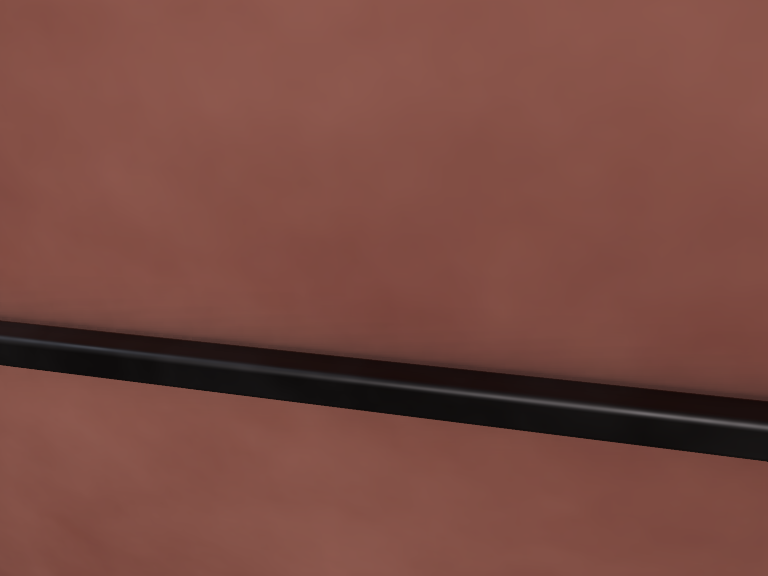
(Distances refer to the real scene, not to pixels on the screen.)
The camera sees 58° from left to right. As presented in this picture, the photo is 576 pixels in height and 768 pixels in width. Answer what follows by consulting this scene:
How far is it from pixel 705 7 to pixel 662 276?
0.101 meters

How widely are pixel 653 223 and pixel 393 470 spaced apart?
19.6 cm

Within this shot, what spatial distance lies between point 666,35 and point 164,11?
18.4 centimetres

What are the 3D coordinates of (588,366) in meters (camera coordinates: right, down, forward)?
(0.091, 0.035, 0.310)

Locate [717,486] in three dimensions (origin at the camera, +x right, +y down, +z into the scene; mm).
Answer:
(157, 93, 328)

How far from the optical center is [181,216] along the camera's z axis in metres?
0.324

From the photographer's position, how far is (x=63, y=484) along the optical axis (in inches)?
18.80

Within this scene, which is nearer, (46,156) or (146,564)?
(46,156)

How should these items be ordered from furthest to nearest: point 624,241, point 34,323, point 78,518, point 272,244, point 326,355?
point 78,518
point 34,323
point 326,355
point 272,244
point 624,241

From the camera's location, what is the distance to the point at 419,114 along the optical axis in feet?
0.874

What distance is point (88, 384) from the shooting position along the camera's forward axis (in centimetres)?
41.0

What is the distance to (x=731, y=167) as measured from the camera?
247 mm

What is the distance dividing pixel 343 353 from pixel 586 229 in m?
0.133

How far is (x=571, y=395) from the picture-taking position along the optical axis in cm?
30.4

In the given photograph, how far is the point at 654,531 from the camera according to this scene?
13.98 inches

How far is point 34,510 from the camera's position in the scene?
50.7cm

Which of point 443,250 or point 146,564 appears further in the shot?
point 146,564

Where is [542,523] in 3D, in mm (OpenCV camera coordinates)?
(85, 126, 374)

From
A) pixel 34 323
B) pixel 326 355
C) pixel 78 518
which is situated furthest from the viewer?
pixel 78 518

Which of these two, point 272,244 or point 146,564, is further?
point 146,564

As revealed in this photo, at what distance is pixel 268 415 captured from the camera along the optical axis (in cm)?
38.4

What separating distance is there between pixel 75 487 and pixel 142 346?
178mm

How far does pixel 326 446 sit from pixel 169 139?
183mm
